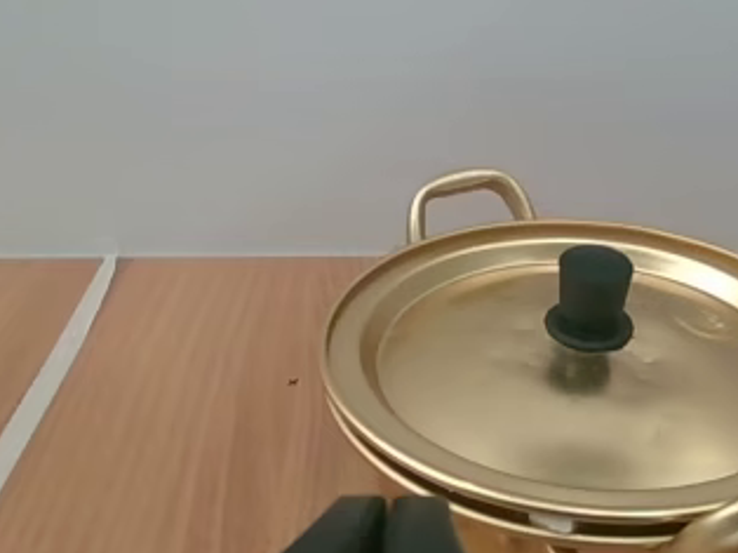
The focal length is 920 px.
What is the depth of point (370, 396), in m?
0.264
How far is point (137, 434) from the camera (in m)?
0.361
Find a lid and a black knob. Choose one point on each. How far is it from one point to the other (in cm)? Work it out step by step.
Lid: pixel (553, 368), depth ≈ 27.4 cm
Black knob: pixel (591, 321), depth ≈ 27.9 cm
Difference in the image plane ≈ 1.8 cm
Depth difference = 27.9 - 27.4 = 0.5 cm
Total distance = sqrt(difference in the image plane^2 + depth difference^2) = sqrt(1.8^2 + 0.5^2) = 1.9 cm
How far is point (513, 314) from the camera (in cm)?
30.1
